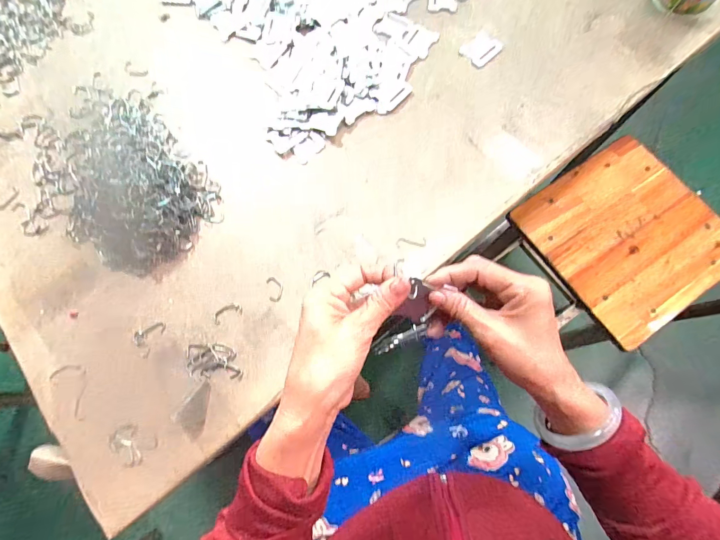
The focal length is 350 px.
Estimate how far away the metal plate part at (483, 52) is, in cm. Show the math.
Edges: (471, 63), (498, 40)
True size ≈ 5.4 cm
Apparent size = √((498 - 471)² + (63 - 40)²) = 35 px
Distance = focal length × true size / apparent size = 350 × 5.4 / 35 = 54.0 cm
